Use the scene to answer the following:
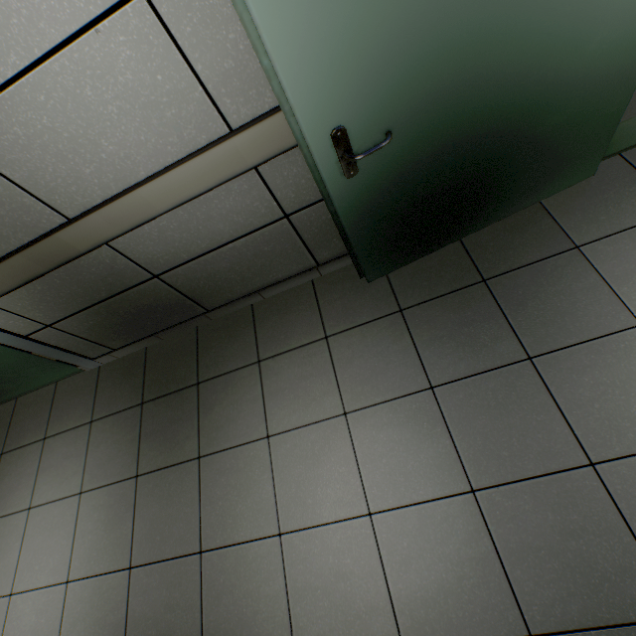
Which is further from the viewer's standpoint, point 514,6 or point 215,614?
point 215,614

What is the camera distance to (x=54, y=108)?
3.80ft

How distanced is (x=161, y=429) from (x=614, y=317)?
2.75m

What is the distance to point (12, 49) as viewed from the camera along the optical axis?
3.30 feet

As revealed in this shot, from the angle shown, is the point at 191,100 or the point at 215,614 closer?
the point at 191,100

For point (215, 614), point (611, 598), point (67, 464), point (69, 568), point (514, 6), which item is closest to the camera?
point (514, 6)

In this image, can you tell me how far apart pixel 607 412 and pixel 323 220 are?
5.48 ft

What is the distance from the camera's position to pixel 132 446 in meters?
2.26

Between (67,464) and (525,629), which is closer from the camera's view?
(525,629)

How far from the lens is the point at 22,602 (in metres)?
2.05

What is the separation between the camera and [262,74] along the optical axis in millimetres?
1198

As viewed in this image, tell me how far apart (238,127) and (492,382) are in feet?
5.51

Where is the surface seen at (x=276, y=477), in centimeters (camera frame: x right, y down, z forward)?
(-23, 91, 181)

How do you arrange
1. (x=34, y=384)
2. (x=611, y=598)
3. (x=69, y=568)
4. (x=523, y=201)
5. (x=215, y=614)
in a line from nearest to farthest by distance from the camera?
(x=611, y=598)
(x=215, y=614)
(x=523, y=201)
(x=69, y=568)
(x=34, y=384)

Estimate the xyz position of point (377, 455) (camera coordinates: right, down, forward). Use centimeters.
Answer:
(31, 72, 167)

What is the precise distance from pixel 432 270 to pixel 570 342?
2.62 ft

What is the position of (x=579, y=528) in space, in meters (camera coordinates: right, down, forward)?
(1.07, 0.86, 1.29)

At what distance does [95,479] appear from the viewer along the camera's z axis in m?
2.25

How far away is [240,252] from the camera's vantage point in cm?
197

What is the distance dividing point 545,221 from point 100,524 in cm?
338

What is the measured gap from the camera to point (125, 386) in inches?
99.6

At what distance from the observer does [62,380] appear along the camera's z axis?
284 cm

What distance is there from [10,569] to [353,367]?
9.03 feet
